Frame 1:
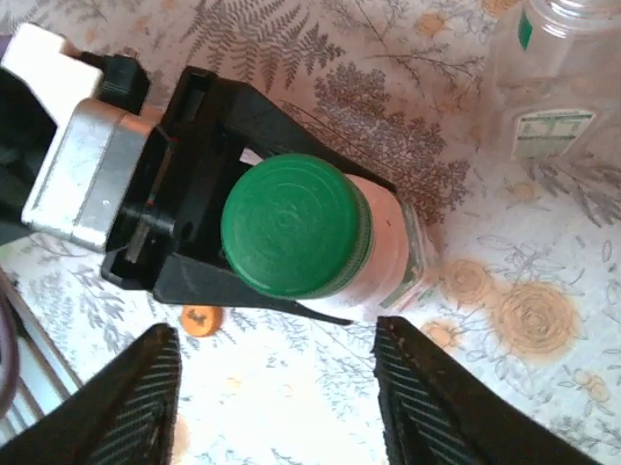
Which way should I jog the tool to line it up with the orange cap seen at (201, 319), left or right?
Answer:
Going by the photo, left.
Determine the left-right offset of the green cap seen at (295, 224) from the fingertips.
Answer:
It comes to 0.5 centimetres to the right.
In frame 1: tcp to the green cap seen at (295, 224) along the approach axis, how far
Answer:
About 3.1 centimetres.
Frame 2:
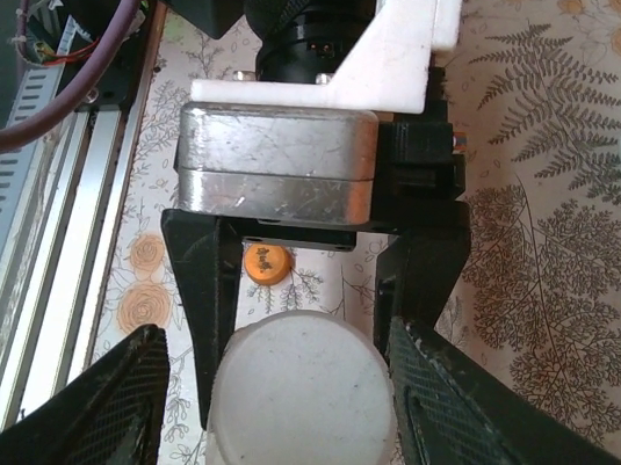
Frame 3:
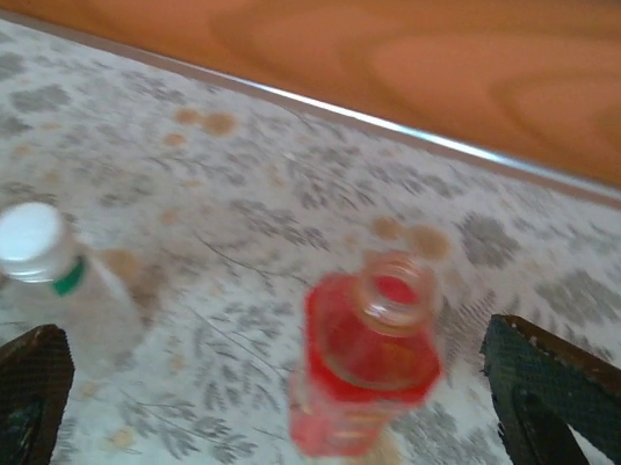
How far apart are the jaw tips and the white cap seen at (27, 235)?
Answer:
Close to 19.3 centimetres.
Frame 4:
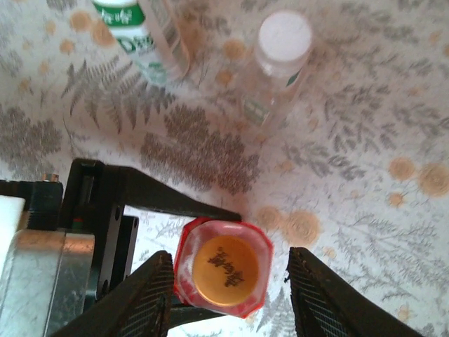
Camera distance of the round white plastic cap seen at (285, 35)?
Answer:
About 18.6 centimetres.
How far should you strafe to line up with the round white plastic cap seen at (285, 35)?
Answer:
Approximately 3.9 centimetres to the right.
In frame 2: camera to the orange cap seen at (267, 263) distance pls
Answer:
I'd say 30.3 centimetres.
